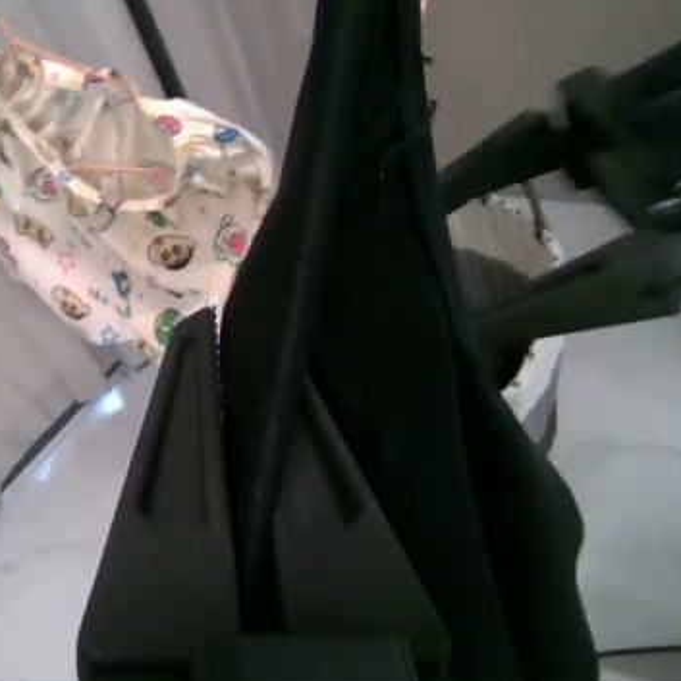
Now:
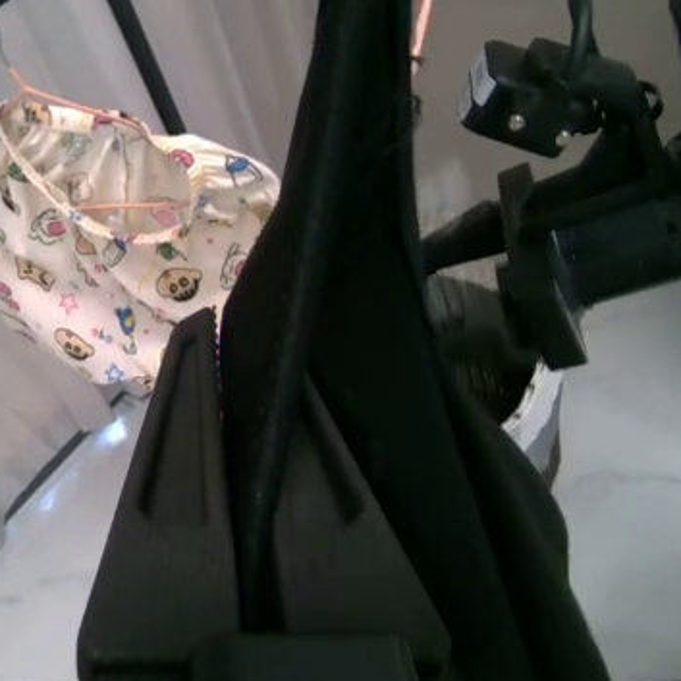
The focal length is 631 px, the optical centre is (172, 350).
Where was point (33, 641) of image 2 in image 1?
[30, 607]
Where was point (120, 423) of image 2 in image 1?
[115, 393]
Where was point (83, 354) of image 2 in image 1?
[80, 313]
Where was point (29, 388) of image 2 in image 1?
[25, 358]
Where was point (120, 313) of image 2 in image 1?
[116, 275]
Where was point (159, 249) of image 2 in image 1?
[149, 217]
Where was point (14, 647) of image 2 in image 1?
[11, 614]
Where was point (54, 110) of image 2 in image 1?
[47, 65]
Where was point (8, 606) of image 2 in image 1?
[5, 574]
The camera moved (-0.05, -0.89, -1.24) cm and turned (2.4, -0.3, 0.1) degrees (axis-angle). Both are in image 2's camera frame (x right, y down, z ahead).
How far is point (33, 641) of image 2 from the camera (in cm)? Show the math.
Match in image 1: (30, 607)
Lens distortion: small
Corrected for the turn = (30, 607) rotated by (-2.4, 0.3, -0.1) degrees = (31, 638)
Parallax in y = 638 − 641 = -3 px, too small to triangulate
Depth ≈ 139.0 cm
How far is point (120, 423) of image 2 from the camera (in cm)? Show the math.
Match in image 1: (115, 393)
Lens distortion: small
Corrected for the turn = (115, 393) rotated by (-2.4, 0.3, -0.1) degrees = (118, 420)
Parallax in y = 420 − 423 = -3 px, too small to triangulate
Depth ≈ 173.2 cm
